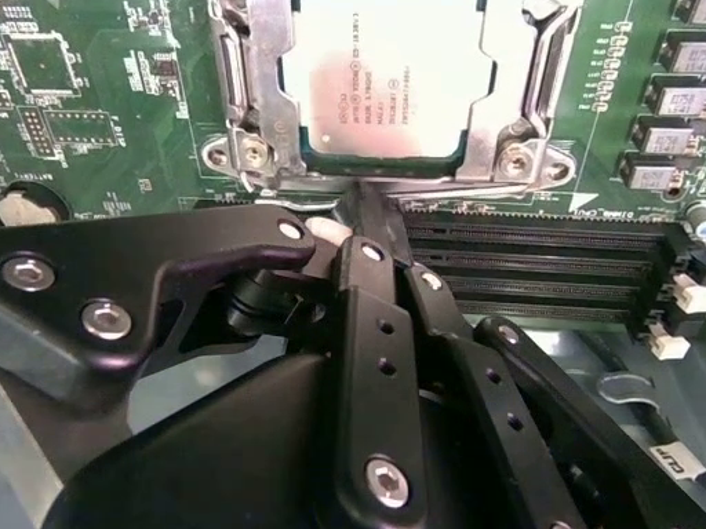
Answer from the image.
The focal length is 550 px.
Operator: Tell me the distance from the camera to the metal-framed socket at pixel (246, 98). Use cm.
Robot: Approximately 13.8 cm.
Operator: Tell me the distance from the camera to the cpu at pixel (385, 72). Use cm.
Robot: Approximately 12.8 cm.
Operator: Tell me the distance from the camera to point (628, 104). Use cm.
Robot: Approximately 13.6 cm.
